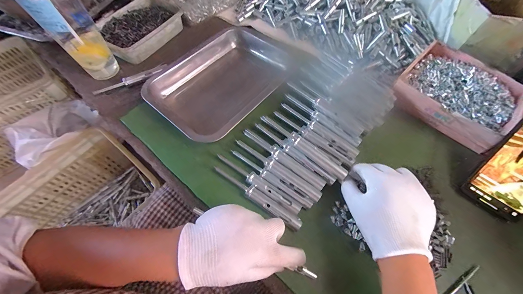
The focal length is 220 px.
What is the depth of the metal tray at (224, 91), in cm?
42.2
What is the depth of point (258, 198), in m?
0.321
